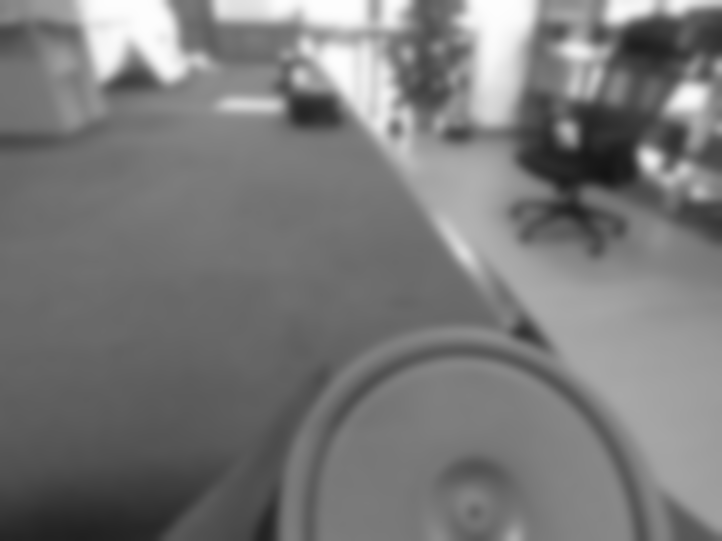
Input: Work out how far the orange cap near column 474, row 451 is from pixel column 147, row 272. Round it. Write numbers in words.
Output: twenty-three inches
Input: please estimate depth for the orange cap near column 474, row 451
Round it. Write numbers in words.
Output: three inches
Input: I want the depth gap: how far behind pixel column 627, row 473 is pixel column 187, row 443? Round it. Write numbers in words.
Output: eleven inches
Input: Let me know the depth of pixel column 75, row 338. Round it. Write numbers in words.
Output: eighteen inches
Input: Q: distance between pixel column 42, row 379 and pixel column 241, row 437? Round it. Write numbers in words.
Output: eight inches
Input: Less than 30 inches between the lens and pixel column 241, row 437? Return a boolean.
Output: true
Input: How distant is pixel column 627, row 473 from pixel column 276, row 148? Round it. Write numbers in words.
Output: forty-four inches
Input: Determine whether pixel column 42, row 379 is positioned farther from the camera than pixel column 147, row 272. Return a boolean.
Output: false
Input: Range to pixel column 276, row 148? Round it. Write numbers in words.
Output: forty-three inches
